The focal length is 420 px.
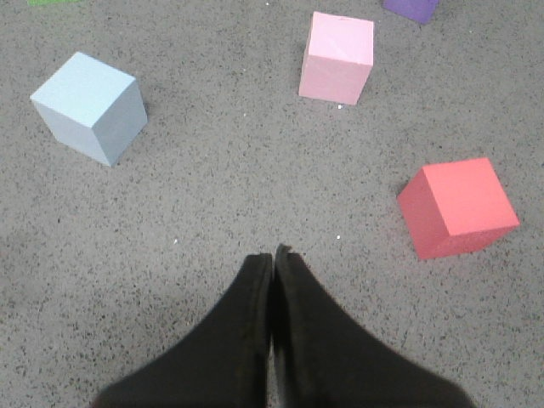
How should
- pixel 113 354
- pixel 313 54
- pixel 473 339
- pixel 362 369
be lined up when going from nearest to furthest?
pixel 362 369 < pixel 113 354 < pixel 473 339 < pixel 313 54

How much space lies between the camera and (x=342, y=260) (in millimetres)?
363

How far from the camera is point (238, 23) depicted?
486 millimetres

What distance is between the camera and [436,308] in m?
0.351

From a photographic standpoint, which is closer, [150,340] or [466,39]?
[150,340]

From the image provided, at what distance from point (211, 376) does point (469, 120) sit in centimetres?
45.8

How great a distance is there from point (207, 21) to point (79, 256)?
29.5 cm

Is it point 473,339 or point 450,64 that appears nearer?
point 473,339

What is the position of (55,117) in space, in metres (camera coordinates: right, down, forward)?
(-0.178, -0.055, 0.345)

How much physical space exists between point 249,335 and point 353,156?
0.354 m

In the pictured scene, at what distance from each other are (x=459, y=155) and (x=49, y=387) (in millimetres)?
411

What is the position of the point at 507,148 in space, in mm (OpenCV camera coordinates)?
(244, -38, 438)

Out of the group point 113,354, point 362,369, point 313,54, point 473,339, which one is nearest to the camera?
point 362,369

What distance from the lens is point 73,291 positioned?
0.330 meters

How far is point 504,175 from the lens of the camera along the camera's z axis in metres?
0.421

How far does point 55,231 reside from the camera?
0.350 meters

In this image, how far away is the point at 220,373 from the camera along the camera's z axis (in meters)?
0.062

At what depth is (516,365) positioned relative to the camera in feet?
1.104

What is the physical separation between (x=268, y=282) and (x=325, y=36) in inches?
13.72

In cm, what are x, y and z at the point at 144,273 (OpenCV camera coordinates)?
(-10.4, 7.2, 34.1)

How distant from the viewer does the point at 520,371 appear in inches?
13.18

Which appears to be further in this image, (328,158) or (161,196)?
(328,158)

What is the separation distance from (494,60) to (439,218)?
27.4cm
